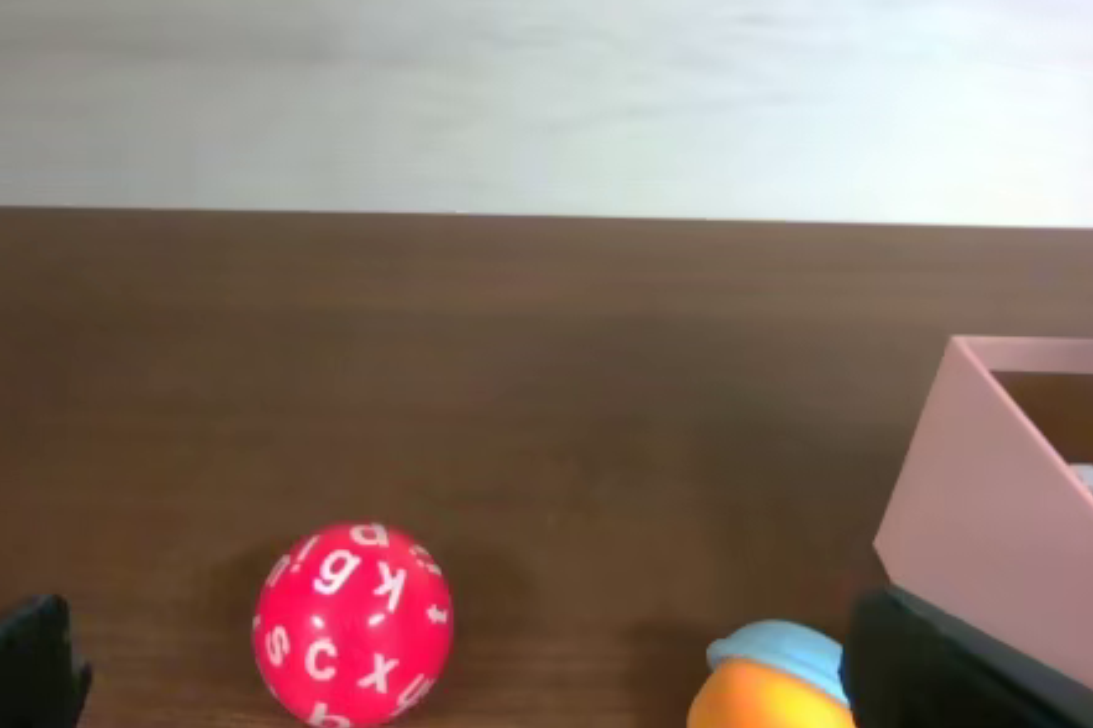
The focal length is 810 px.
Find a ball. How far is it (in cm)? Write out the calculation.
Pixel: (355, 602)
Endpoints: (254, 626), (452, 626)
Size in pixels = 452 - 254 = 198 px
Real size ≈ 6.1 cm
Distance = focal length * real size / size in pixels = 810 * 6.1 / 198 = 25.0 cm
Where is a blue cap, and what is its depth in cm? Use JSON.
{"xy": [791, 647], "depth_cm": 23.3}
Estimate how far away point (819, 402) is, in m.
0.415
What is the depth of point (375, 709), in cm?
24.2
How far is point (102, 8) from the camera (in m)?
0.571
